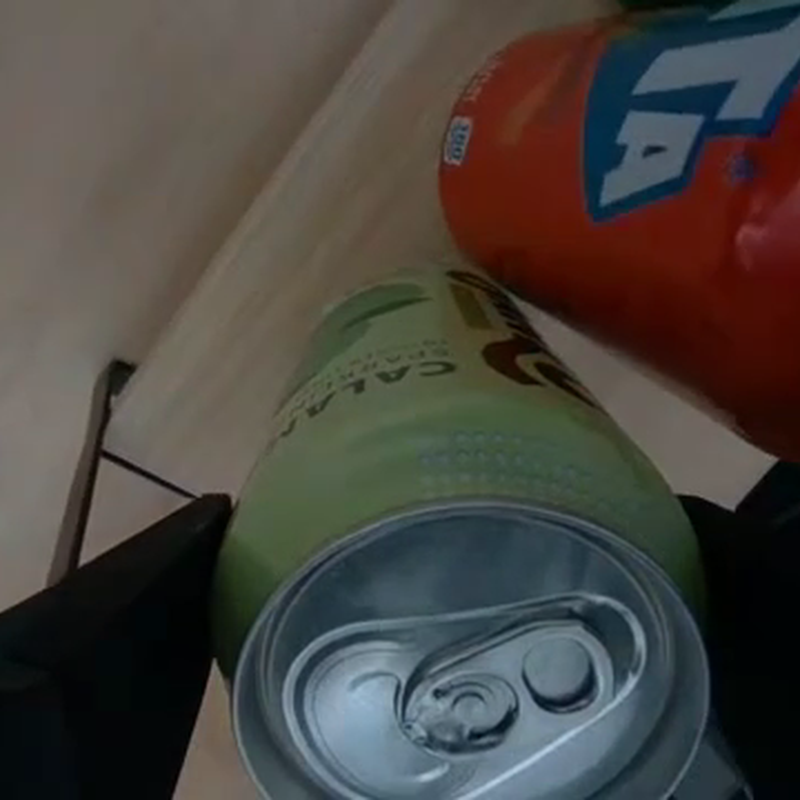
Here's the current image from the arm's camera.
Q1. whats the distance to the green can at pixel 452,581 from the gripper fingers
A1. ~3.0 cm

